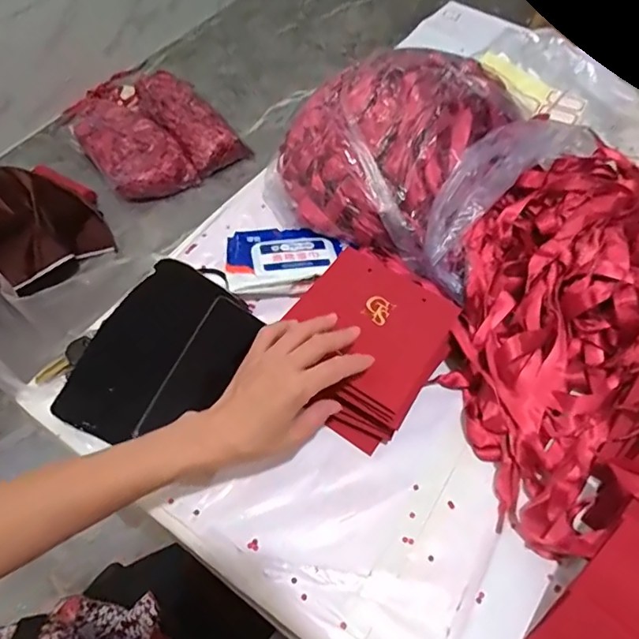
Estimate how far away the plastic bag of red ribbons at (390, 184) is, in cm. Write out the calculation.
Edges: (309, 97), (494, 199)
True size ≈ 24.8 cm
Apparent size = sqrt((494 - 309)^2 + (199 - 97)^2) = 211 px
Focal length ≈ 500 px
Depth = focal length * true size / apparent size = 500 * 24.8 / 211 = 58.8 cm
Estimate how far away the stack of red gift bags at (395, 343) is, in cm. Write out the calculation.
Edges: (433, 289), (338, 434)
True size ≈ 17.5 cm
Apparent size = sqrt((433 - 338)^2 + (434 - 289)^2) = 173 px
Depth = focal length * true size / apparent size = 500 * 17.5 / 173 = 50.6 cm
